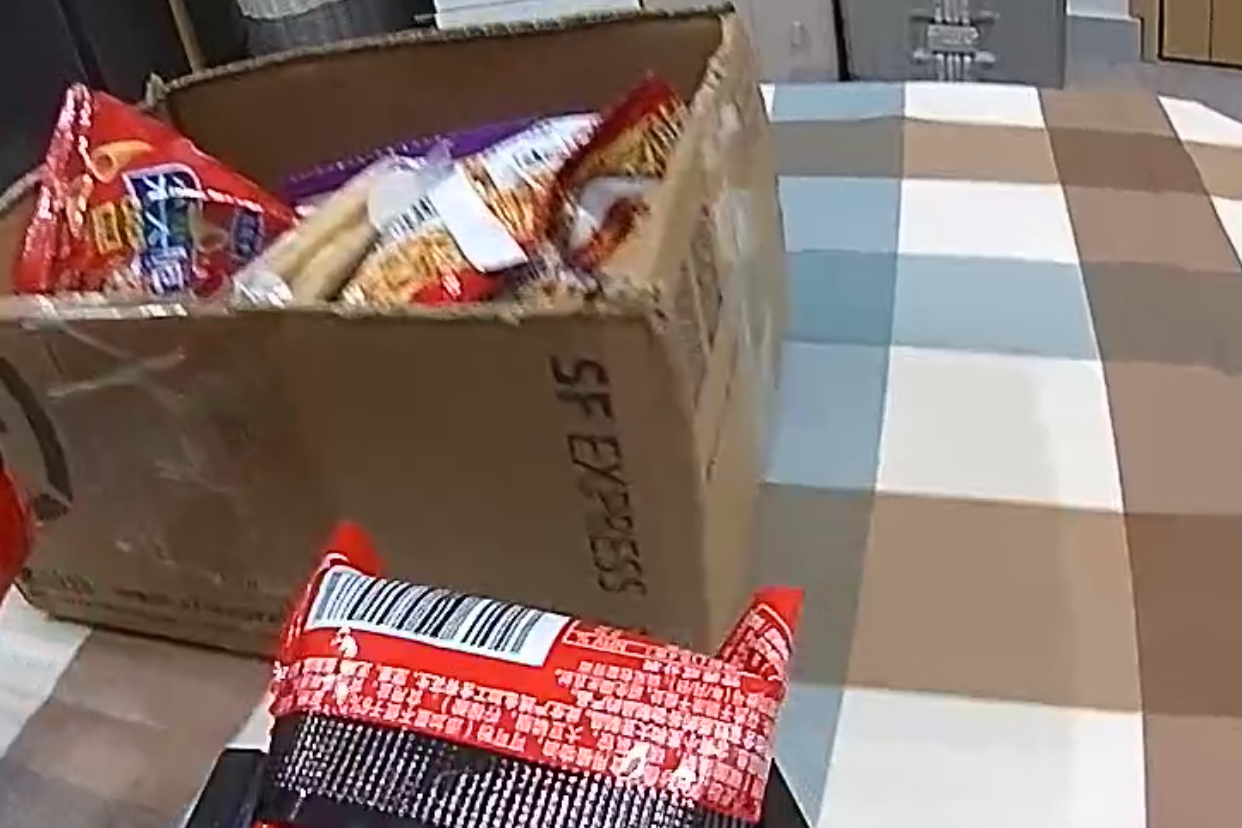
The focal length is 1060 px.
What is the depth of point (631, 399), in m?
0.156
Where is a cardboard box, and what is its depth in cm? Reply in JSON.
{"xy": [574, 461], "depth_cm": 16.8}
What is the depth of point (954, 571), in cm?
22.3
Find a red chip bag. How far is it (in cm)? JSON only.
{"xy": [134, 205], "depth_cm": 26.3}
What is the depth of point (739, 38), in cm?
23.9
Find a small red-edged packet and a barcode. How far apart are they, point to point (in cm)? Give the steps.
Small red-edged packet: at (507, 809), depth ~ 9.9 cm
Barcode: at (354, 602), depth ~ 11.3 cm
Gap in the image plane ~ 2.5 cm
Depth gap = 11.3 - 9.9 = 1.4 cm
Distance = sqrt(gap in the image plane**2 + depth gap**2) = sqrt(2.5**2 + 1.4**2) = 2.9 cm
